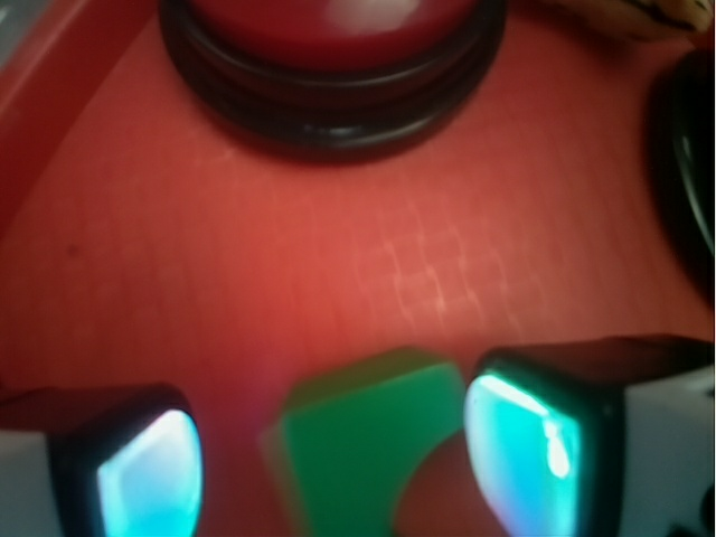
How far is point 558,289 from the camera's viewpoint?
86 millimetres

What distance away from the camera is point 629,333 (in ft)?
0.280

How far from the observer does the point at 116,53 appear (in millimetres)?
90

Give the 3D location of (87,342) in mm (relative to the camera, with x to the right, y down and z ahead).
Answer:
(-59, 16, 83)

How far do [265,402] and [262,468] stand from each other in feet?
0.048

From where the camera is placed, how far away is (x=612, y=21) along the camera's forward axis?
0.281 feet

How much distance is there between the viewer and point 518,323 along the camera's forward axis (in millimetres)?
85

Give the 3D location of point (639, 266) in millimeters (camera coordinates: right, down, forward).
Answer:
(75, -2, 87)

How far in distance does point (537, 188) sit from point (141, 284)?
9.8 cm

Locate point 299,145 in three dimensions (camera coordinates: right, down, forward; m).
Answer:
(-0.009, -0.029, 0.083)

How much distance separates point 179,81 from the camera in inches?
3.58

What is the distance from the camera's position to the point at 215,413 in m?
0.082

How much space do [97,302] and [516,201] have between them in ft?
0.337

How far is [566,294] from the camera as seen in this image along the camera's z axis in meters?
0.086

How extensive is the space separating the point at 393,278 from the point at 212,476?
0.061 metres

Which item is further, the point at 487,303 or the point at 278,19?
the point at 487,303

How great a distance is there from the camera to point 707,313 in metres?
0.086

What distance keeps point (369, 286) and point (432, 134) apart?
0.041 metres

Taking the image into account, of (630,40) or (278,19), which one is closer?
(278,19)

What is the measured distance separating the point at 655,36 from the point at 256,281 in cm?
12.0
